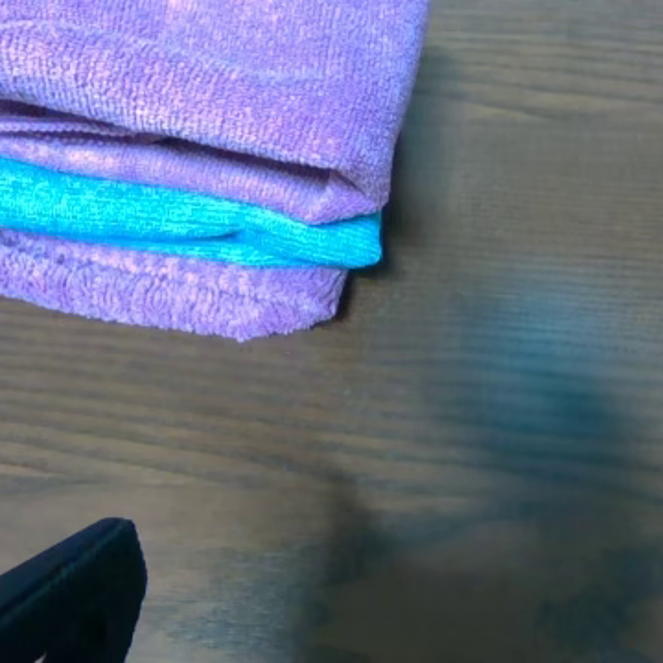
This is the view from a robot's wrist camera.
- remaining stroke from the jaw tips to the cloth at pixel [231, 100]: 10.2cm
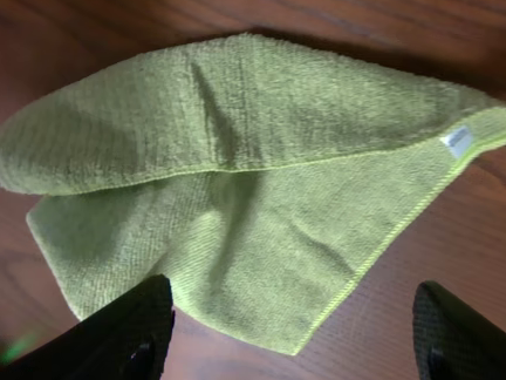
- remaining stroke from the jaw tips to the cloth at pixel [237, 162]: 11.8cm
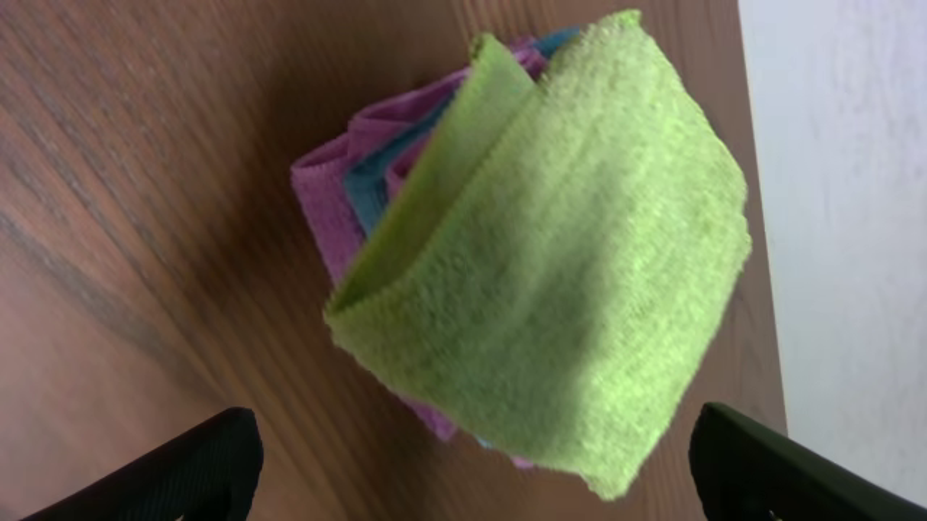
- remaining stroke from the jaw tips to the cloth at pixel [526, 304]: 4.6cm
